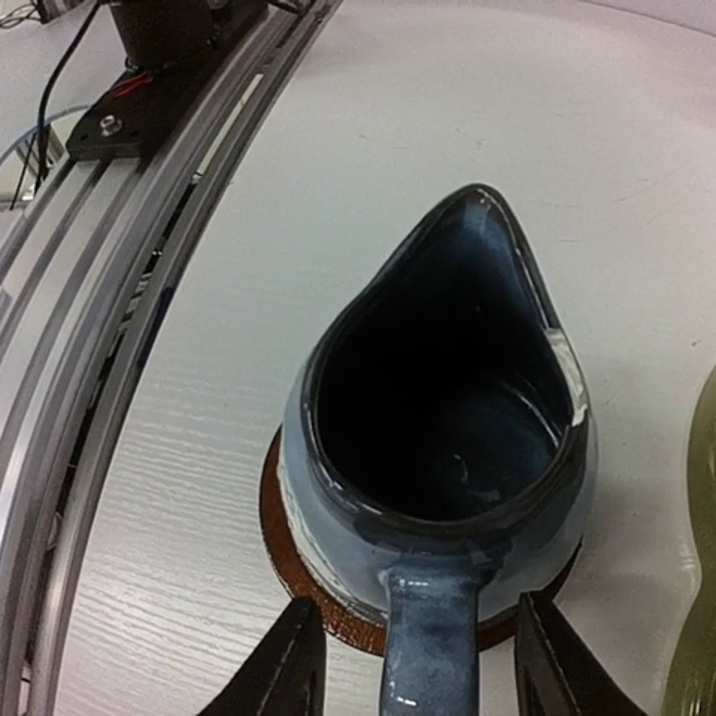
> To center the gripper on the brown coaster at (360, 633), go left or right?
Should be left.
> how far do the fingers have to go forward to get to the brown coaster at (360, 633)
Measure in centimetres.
It's 3.0 cm.
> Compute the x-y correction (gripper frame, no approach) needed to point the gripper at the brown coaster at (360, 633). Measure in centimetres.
The gripper should go 1.9 cm left and 5.1 cm down.
